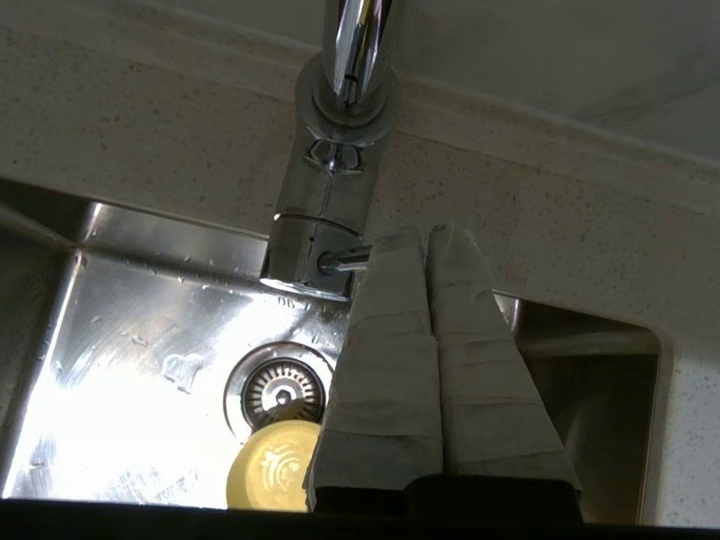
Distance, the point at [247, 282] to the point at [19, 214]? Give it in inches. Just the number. 7.6
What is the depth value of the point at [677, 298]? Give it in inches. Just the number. 12.6
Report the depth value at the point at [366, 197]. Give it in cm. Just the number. 24.1
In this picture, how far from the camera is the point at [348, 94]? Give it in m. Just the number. 0.187
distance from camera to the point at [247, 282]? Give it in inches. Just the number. 19.2
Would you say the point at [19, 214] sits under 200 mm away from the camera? No.
